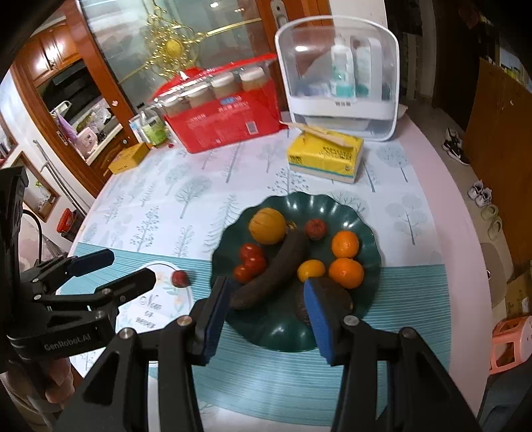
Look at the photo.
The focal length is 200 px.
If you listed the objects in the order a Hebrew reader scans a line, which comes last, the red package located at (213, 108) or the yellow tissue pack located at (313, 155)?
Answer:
the red package
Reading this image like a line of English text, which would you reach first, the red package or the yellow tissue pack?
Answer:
the red package
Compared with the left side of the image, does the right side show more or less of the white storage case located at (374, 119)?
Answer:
more
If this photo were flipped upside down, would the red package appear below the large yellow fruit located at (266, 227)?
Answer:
yes
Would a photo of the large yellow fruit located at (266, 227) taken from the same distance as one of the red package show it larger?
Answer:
no
